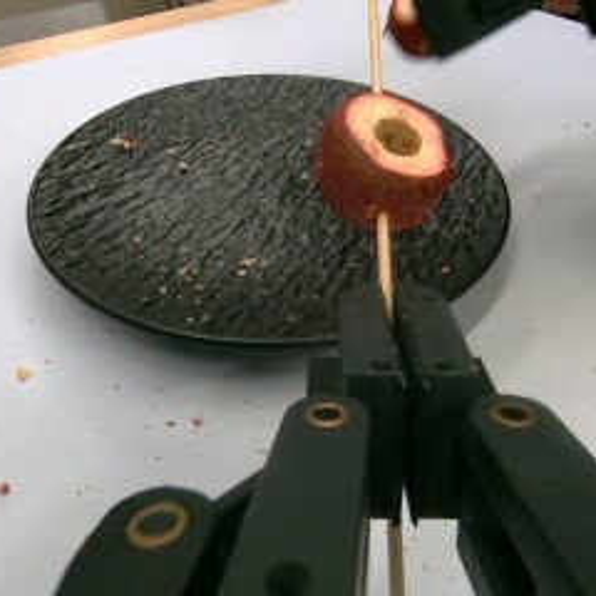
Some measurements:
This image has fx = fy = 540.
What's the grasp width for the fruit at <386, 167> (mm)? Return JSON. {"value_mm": 24}
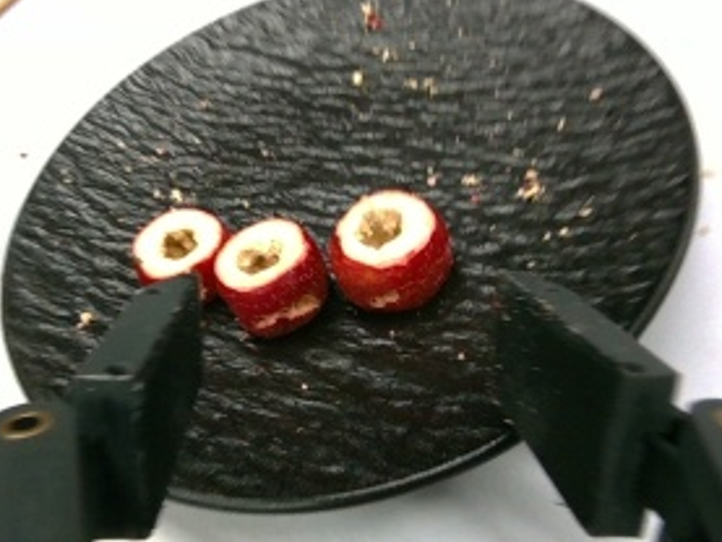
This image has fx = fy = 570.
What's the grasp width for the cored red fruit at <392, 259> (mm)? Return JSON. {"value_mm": 29}
